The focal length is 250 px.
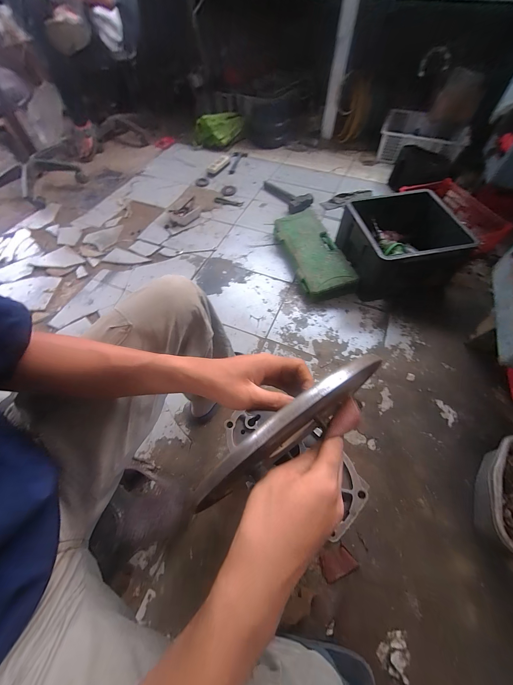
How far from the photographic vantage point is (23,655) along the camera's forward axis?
0.236m

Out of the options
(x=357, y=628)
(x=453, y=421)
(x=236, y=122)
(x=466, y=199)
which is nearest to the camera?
(x=357, y=628)

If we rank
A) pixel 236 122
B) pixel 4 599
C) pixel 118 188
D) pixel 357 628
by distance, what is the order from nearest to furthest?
pixel 4 599
pixel 357 628
pixel 118 188
pixel 236 122

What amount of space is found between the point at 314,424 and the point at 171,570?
67.7 centimetres

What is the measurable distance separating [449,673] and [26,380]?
90.2cm

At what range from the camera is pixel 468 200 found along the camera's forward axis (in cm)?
116.7

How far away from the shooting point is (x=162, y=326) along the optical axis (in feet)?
1.209

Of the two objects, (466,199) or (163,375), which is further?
(466,199)

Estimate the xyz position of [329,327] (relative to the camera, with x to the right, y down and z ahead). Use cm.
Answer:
(27.7, -5.8, 94.0)

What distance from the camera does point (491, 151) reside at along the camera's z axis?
1.107 metres

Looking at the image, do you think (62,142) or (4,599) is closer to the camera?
(4,599)

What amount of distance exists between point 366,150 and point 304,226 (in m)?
1.071

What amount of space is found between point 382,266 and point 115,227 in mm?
1272

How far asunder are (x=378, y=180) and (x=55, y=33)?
1.705m

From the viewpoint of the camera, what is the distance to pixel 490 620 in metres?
0.521

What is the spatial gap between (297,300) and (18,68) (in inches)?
81.59

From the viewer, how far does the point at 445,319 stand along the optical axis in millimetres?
1004

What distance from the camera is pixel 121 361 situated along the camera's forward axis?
0.285 m

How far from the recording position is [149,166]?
5.273 feet

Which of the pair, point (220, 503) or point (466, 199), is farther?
point (466, 199)

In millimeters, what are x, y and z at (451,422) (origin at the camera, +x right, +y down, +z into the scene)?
(587, 238, 742)

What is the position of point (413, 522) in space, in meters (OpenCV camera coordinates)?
(0.388, 0.445, 0.615)

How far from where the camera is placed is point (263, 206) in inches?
52.95
